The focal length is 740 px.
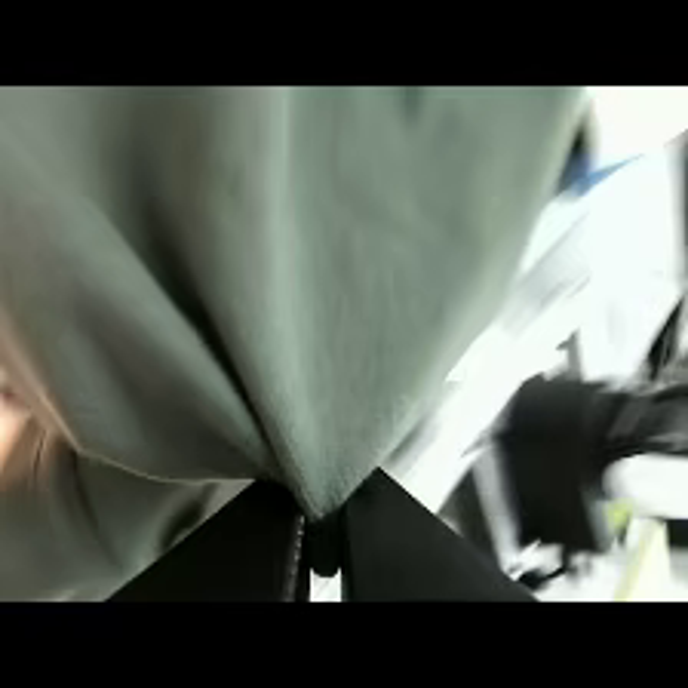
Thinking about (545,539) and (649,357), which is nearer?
(545,539)

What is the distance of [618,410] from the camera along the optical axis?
53.9 centimetres

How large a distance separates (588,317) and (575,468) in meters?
0.229

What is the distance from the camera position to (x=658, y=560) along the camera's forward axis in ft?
2.870

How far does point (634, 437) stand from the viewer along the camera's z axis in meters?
0.520

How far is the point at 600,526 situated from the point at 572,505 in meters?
0.026

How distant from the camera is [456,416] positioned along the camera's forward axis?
551 millimetres

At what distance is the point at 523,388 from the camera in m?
0.592

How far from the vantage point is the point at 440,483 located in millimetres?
524

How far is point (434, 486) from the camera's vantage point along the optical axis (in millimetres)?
519

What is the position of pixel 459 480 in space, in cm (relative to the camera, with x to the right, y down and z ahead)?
(10.4, 9.4, 55.5)

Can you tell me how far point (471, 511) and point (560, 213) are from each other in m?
0.287

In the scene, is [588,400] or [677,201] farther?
[677,201]

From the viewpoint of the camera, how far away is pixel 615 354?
0.797 m

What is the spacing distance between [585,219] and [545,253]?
0.306ft

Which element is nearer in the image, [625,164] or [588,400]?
[588,400]

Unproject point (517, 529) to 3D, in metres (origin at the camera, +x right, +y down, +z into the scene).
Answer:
(0.164, 0.145, 0.616)

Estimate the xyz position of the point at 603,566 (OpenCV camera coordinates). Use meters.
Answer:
(0.303, 0.226, 0.791)

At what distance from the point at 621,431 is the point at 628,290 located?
342mm

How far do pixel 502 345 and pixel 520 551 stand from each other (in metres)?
0.177

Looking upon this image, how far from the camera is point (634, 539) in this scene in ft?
2.840
